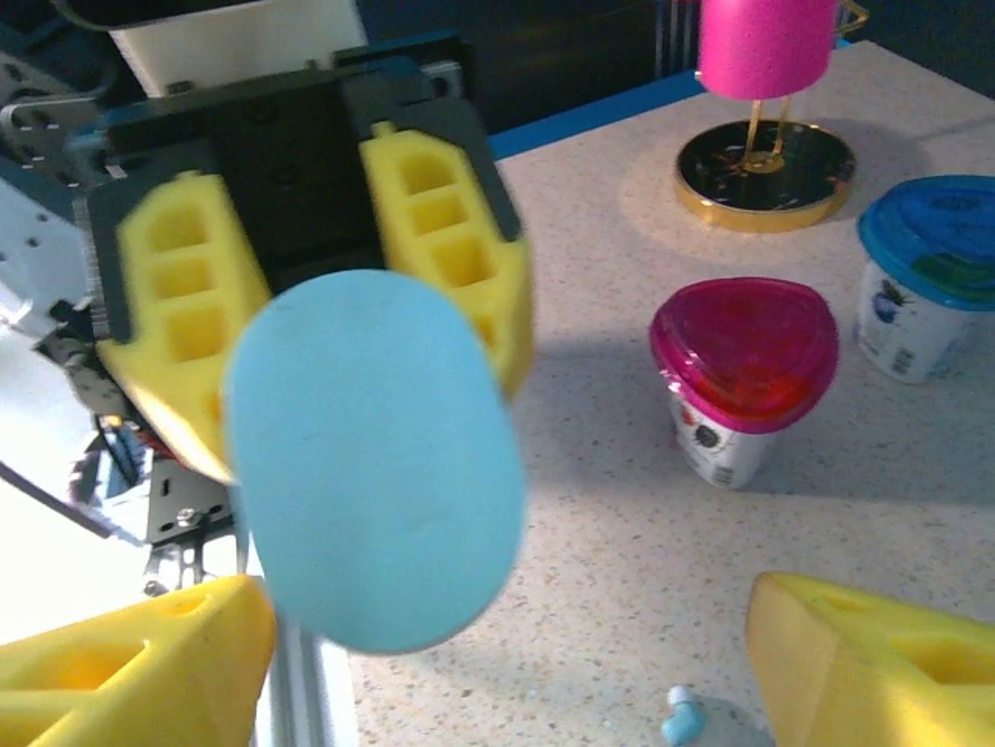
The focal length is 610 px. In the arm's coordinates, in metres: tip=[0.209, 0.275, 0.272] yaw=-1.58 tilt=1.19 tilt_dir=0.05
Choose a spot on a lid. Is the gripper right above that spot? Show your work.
Lid: pixel (743, 346)
Going straight down, the gripper lands at: (508, 606)
Offset right in the image: about 0.103 m
Offset up in the image: about 0.186 m
Image right, in the arm's axes = (cos(yaw), sin(yaw)) = (cos(-1.58), sin(-1.58)) = (-0.009, -1.000)
Image up, in the arm's axes = (-sin(yaw), cos(yaw)) = (1.000, -0.009)
Move = offset right * image right + offset up * image up = 0.103 * (-0.009, -1.000) + 0.186 * (1.000, -0.009) = (0.185, -0.105) m
Target = tip + move = (0.209, 0.275) + (0.185, -0.105) = (0.394, 0.170) m
Length of the move = sqrt(0.185^2 + (-0.105)^2) = 0.213 m
Lined up (within 0.02 m)? 0.213 >= 0.02, so no
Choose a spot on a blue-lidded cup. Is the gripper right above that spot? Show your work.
Blue-lidded cup: pixel (927, 234)
Going straight down, the gripper lands at: (508, 606)
Offset right in the image: about 0.225 m
Offset up in the image: about 0.256 m
Image right, in the arm's axes = (cos(yaw), sin(yaw)) = (cos(-1.58), sin(-1.58)) = (-0.009, -1.000)
Image up, in the arm's axes = (-sin(yaw), cos(yaw)) = (1.000, -0.009)
Move = offset right * image right + offset up * image up = 0.225 * (-0.009, -1.000) + 0.256 * (1.000, -0.009) = (0.254, -0.227) m
Target = tip + move = (0.209, 0.275) + (0.254, -0.227) = (0.463, 0.048) m
Length of the move = sqrt(0.254^2 + (-0.227)^2) = 0.341 m
Lined up (within 0.02 m)? 0.341 >= 0.02, so no
